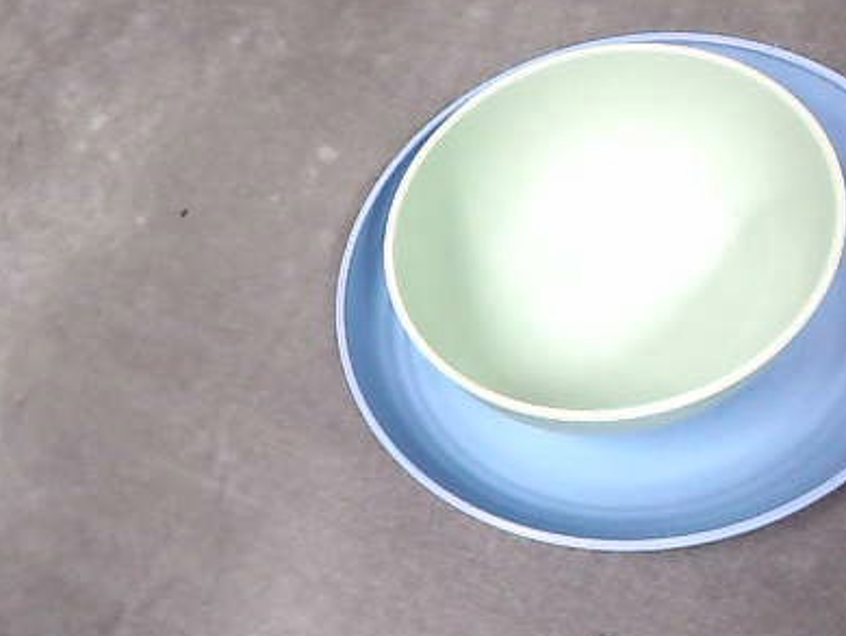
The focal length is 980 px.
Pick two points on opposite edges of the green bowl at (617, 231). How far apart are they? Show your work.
Real span ≈ 13.4 cm
Opposite edges: (387, 233), (844, 233)
Apparent span = 844 - 387 = 457 px
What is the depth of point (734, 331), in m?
0.332
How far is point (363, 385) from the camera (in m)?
0.351
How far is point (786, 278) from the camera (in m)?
0.302
